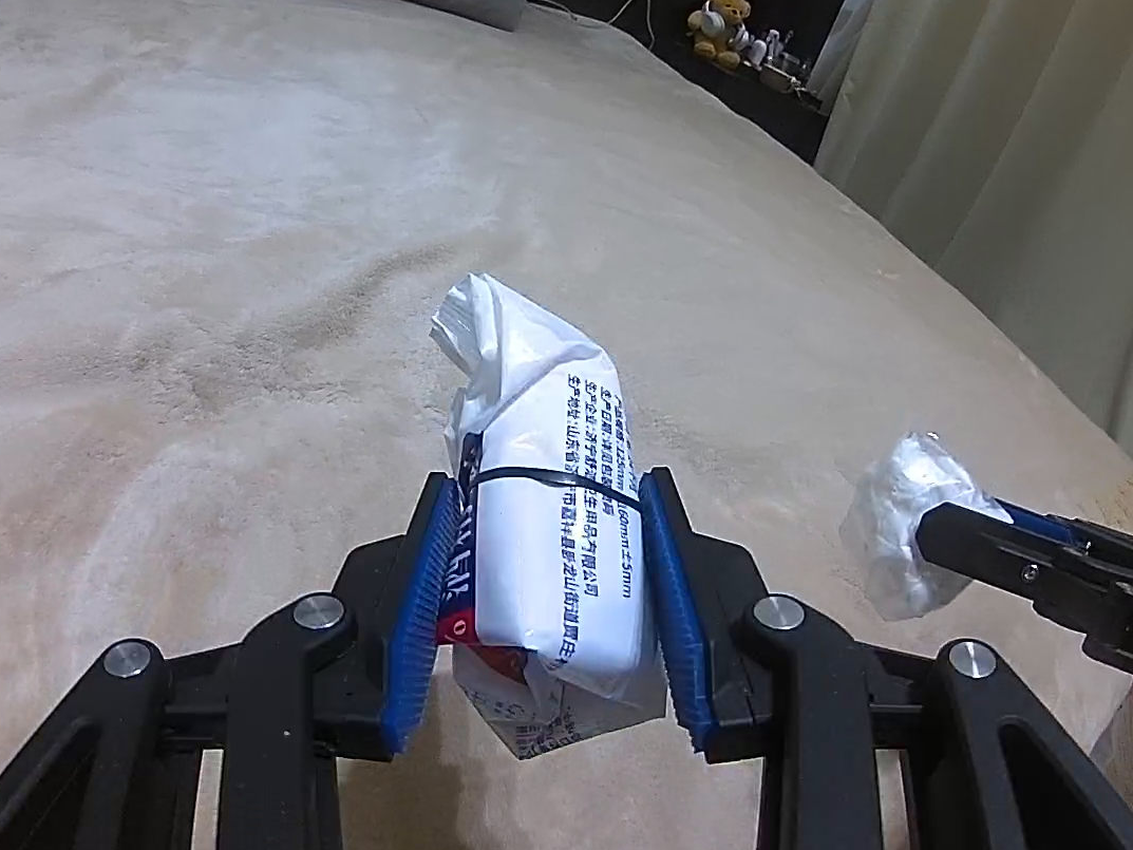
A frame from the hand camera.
how wide would u say the white packet near [547, 563] is
[m] A rough figure will do. Answer in JSON.
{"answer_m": 0.03}
I'd like the distance from the camera to the white packet near [547, 563]. [m] A rough figure will do. Answer in JSON.
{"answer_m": 0.09}
